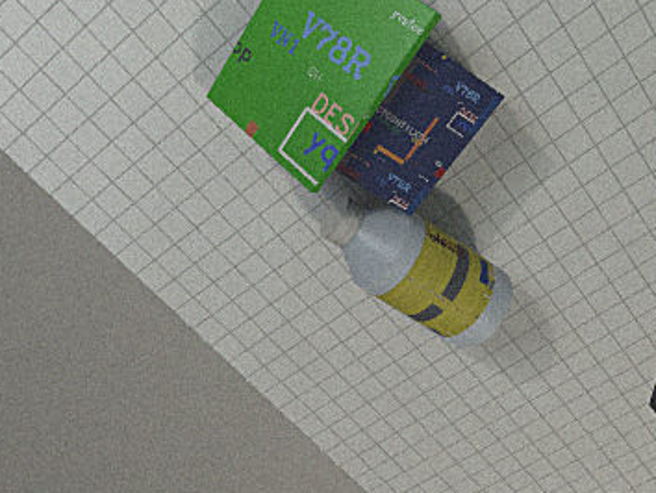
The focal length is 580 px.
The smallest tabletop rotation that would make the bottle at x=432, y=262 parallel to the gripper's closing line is 34 deg.
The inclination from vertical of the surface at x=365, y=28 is 52 deg.
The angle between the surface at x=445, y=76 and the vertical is 90 deg.
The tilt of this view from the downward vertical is 28 deg.
